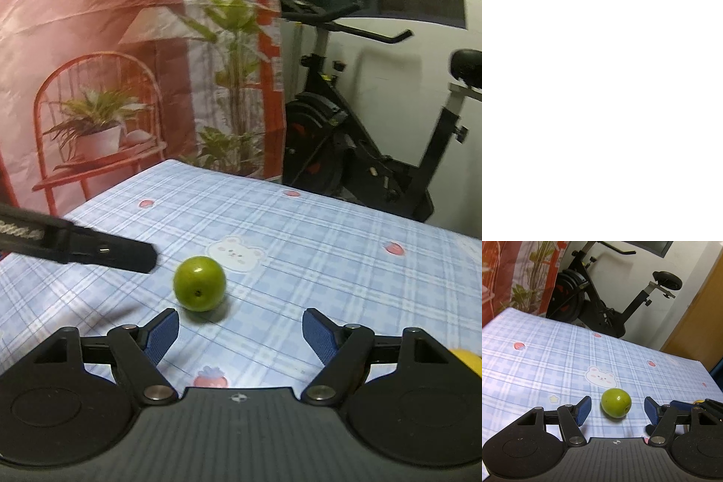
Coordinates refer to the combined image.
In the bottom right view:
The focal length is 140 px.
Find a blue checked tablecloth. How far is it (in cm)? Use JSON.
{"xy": [545, 360], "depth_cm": 24.7}
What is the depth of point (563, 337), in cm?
32.6
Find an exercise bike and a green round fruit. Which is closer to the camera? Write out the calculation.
Exercise bike: pixel (601, 302), depth ≈ 78.0 cm
Green round fruit: pixel (616, 402), depth ≈ 19.7 cm
Compare the depths: 19.7 < 78.0
Closer: green round fruit
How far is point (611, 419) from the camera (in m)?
0.215
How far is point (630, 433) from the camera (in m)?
0.208
